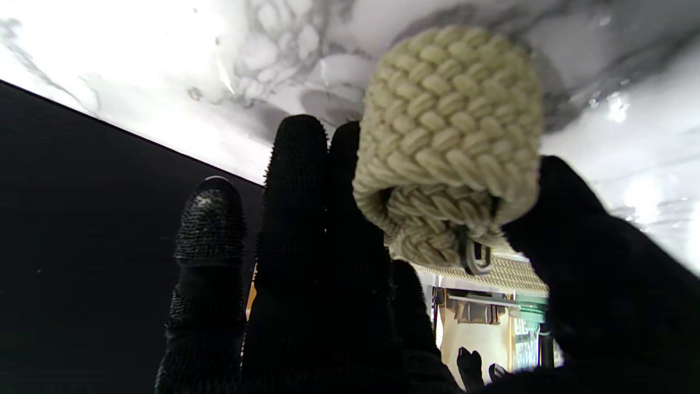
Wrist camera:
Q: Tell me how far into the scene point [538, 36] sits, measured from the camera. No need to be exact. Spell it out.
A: Seven centimetres
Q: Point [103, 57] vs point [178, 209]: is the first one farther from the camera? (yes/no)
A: No
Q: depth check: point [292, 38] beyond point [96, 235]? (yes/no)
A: No
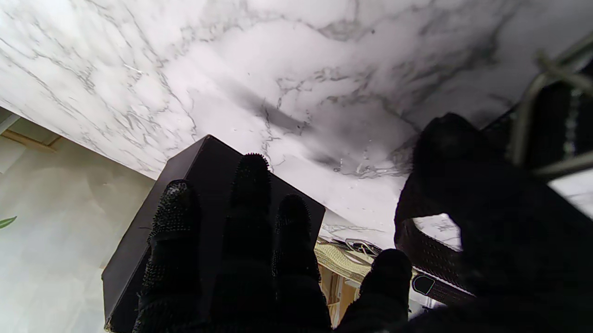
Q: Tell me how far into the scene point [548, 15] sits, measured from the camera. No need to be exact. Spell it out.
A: Six centimetres
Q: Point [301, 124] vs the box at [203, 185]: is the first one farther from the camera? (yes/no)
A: No
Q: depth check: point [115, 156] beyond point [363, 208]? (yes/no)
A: Yes
